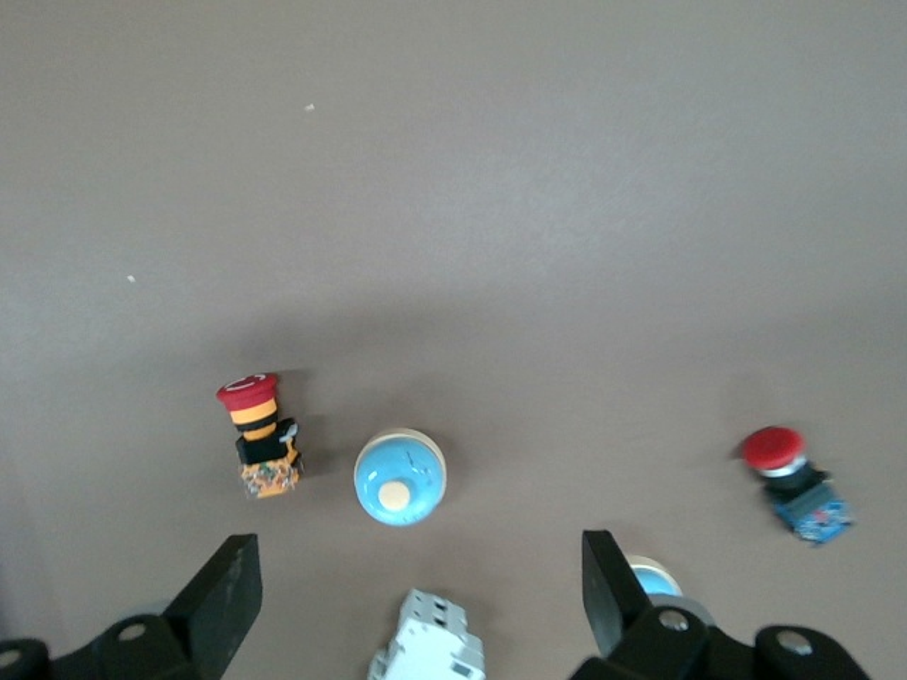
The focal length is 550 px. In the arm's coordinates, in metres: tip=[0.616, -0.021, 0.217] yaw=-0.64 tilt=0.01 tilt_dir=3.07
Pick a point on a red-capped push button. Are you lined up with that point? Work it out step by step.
Red-capped push button: at (773, 446)
Going straight down, the gripper lands at: (441, 389)
Error right in the picture ≈ 0.222 m
Error up in the picture ≈ -0.038 m
Picture right, in the arm's axes = (cos(yaw), sin(yaw)) = (cos(-0.64), sin(-0.64)) = (0.802, -0.597)
Picture up, in the arm's axes = (-sin(yaw), cos(yaw)) = (0.597, 0.802)
Move = error right × picture right + error up × picture up = 0.222 × (0.802, -0.597) + (-0.038) × (0.597, 0.802) = (0.155, -0.163) m
New position = tip + move = (0.616, -0.021) + (0.155, -0.163) = (0.771, -0.184) m
Distance to move = √(0.155² + (-0.163)²) = 0.225 m
Lined up (within 0.02 m)? 0.225 ≥ 0.02, so no
